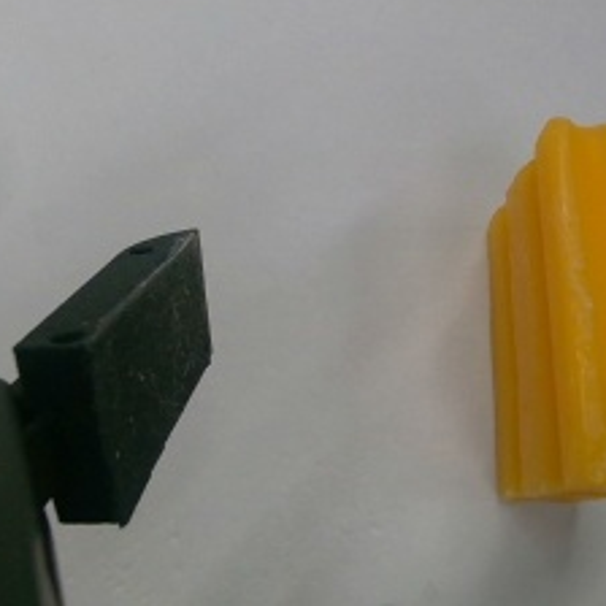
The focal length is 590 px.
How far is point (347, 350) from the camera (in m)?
0.212
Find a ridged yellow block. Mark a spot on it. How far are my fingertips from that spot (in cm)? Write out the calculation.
Where the fingertips would meet: pixel (413, 256), depth ≈ 10.8 cm
Ridged yellow block: pixel (591, 436), depth ≈ 14.3 cm
Forward = object depth - fingertip depth = 14.3 - 10.8 = 3.5 cm
Right of the fingertips ≈ 4.5 cm
Down from the fingertips ≈ 4.3 cm
Distance = √(forward² + right² + down²) = √(3.5² + 4.5² + 4.3²) = 7.1 cm
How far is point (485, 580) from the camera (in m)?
0.186
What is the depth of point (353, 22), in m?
0.278
